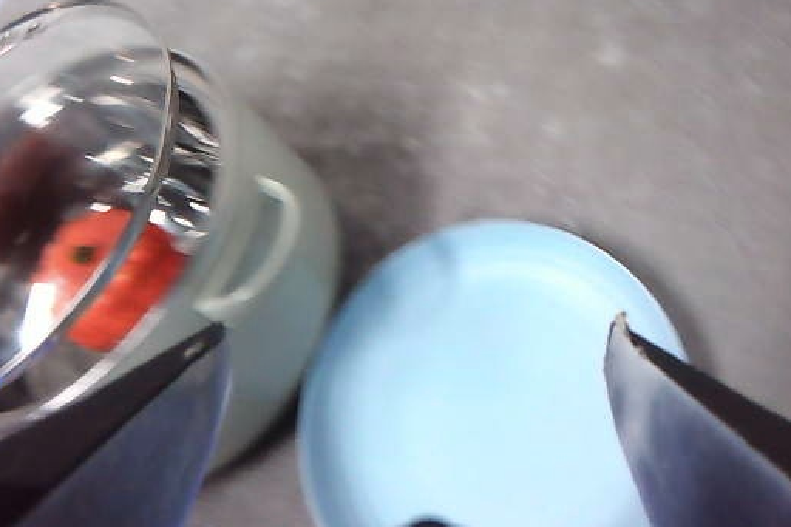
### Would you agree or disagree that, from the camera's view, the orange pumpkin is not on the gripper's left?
Disagree

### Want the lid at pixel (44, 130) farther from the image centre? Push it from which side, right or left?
Right

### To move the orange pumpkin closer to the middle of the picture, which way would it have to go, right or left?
Right

